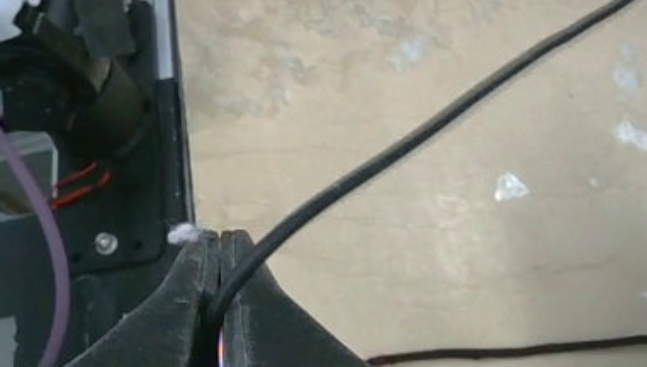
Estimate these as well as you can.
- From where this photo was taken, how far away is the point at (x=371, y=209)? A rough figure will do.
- Approximately 43 centimetres
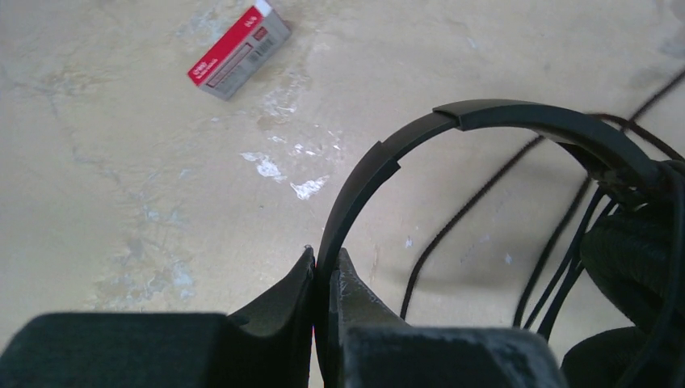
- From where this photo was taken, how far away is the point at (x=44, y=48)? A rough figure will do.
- Approximately 31 centimetres
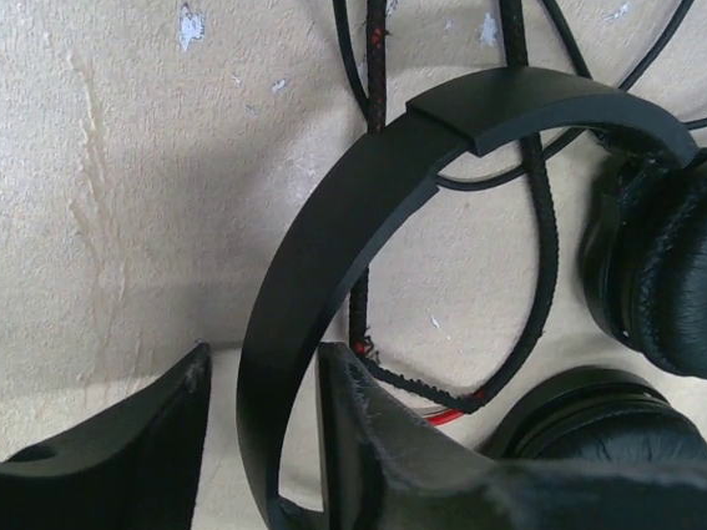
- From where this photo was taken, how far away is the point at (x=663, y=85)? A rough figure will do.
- Approximately 16 centimetres
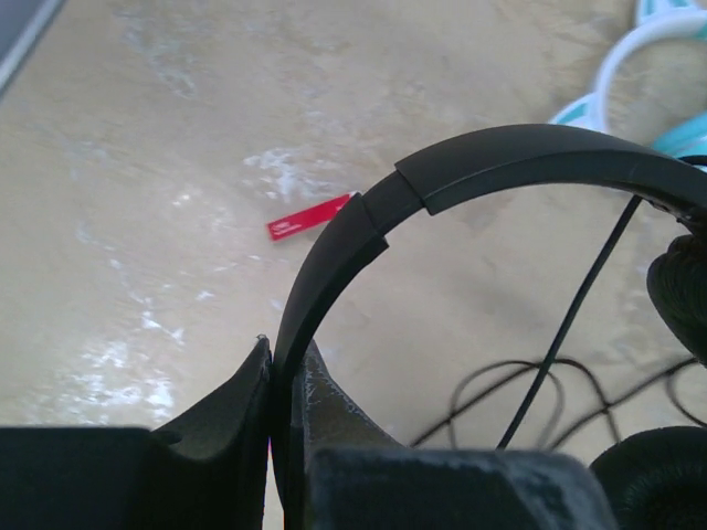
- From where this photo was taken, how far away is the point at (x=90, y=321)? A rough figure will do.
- Approximately 36 centimetres
